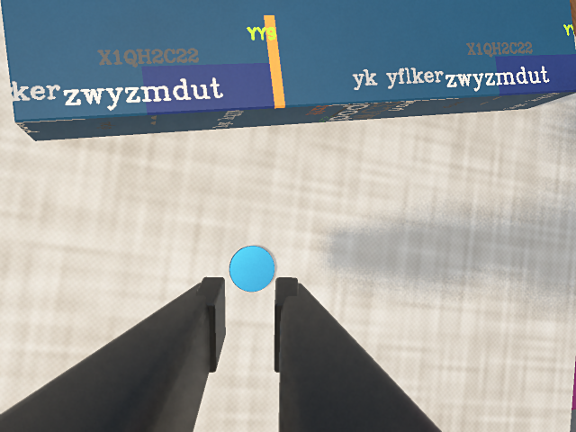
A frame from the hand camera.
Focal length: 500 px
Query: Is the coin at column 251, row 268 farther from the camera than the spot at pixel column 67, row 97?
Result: Yes.
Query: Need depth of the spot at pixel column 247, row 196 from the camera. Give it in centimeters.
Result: Around 23.9 cm.
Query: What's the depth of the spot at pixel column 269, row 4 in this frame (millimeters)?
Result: 206 mm or so.
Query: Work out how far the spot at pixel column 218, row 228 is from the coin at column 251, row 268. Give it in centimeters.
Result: Roughly 2.5 cm.
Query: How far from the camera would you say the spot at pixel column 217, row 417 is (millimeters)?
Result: I'd estimate 231 mm.
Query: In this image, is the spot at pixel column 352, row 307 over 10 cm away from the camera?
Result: Yes.
